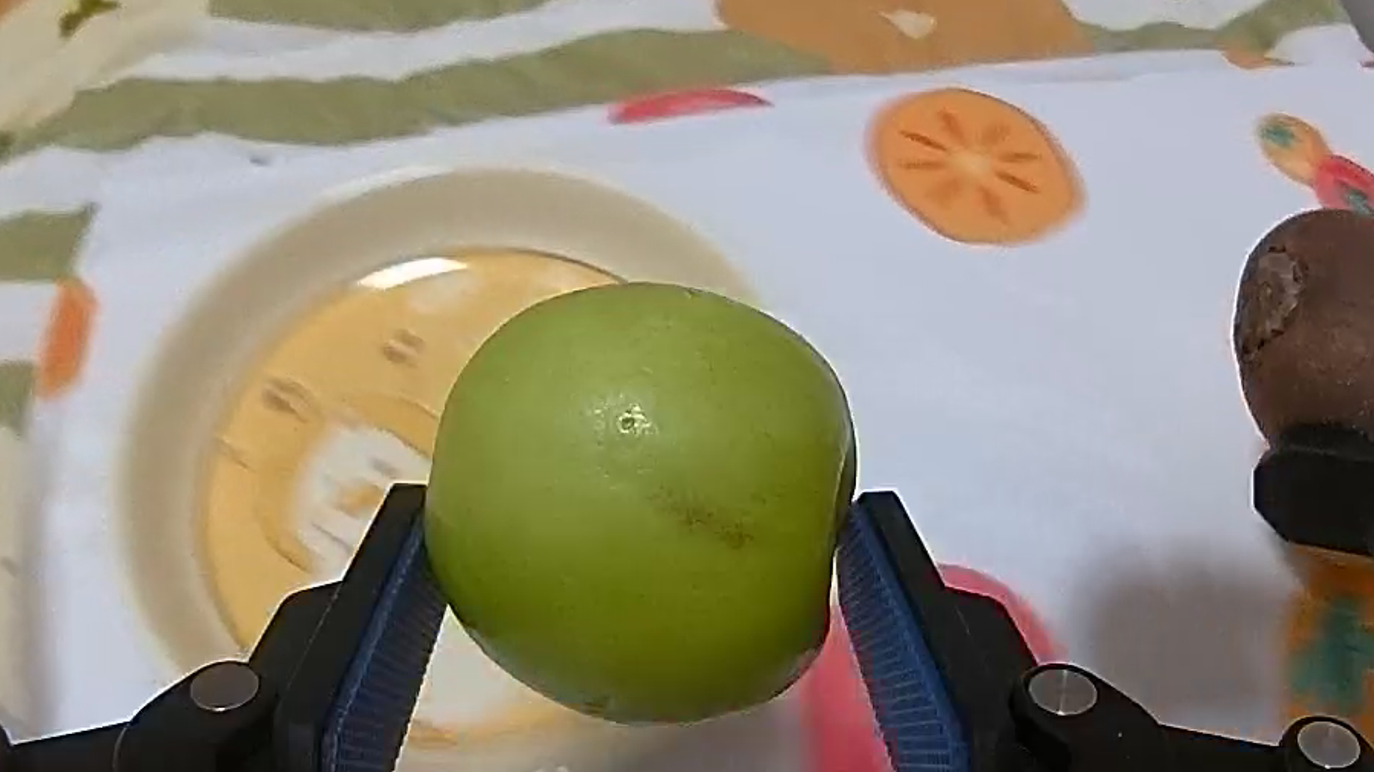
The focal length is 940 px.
Input: In a Ken Burns effect going from the kiwi to the green apple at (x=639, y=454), does the view drift left or right?
Output: Left.
Input: Is there more horizontal room between the kiwi and the right edge of the photo than between it and the left edge?
Output: No.
